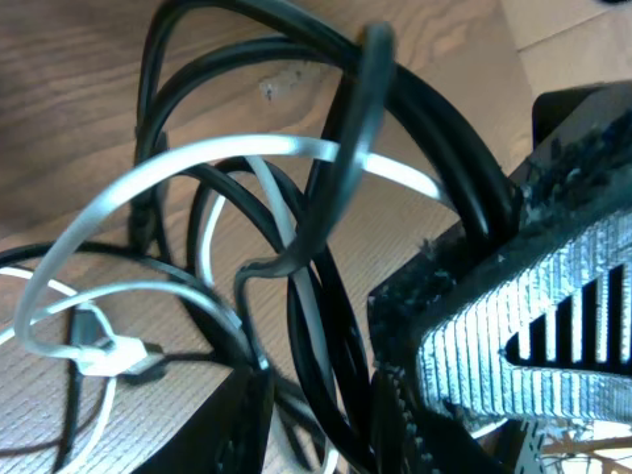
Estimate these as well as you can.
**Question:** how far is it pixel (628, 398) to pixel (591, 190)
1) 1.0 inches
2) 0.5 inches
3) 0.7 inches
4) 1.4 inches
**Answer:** 4) 1.4 inches

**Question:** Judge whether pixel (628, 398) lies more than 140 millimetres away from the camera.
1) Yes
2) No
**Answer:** 2) No

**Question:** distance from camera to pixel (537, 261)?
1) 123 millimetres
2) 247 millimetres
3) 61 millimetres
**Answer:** 3) 61 millimetres

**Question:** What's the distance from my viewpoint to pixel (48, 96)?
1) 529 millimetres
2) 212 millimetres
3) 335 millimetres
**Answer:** 2) 212 millimetres

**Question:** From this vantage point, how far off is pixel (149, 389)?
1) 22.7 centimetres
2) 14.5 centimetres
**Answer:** 1) 22.7 centimetres

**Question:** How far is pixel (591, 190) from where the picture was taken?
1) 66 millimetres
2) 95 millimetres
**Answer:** 1) 66 millimetres

